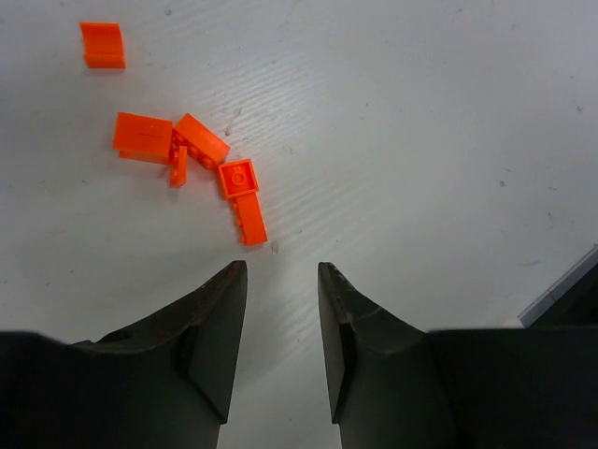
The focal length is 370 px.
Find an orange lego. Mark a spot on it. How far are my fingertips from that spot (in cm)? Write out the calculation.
Where the fingertips would meet: pixel (286, 269), depth: about 14.9 cm
Orange lego: pixel (103, 37), depth: about 16.0 cm
Forward = object depth - fingertip depth = 16.0 - 14.9 = 1.1 cm
Right of the fingertips: about -8.2 cm
Down from the fingertips: about -10.1 cm
Distance = sqrt(forward^2 + right^2 + down^2) = sqrt(1.1^2 + (-8.2)^2 + (-10.1)^2) = 13.1 cm
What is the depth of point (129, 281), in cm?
16.1
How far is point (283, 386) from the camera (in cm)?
17.8
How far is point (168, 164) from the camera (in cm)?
16.6
